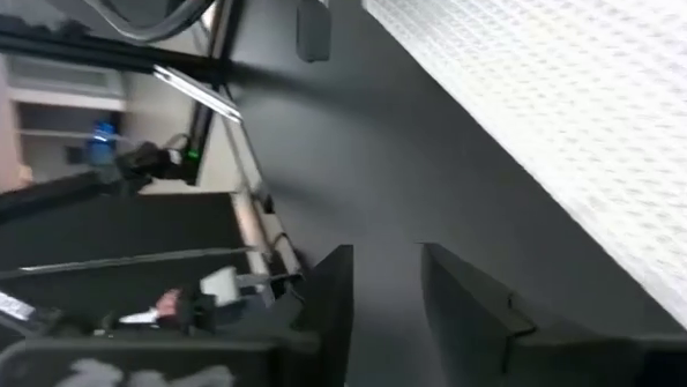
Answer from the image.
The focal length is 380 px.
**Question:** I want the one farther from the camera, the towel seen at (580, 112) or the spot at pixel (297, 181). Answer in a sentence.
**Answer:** The spot at pixel (297, 181) is more distant.

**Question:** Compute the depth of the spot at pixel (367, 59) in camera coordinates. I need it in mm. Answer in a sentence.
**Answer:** It's about 325 mm away.

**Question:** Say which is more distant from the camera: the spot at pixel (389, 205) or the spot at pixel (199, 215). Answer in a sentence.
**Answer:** I'd go with the spot at pixel (199, 215).

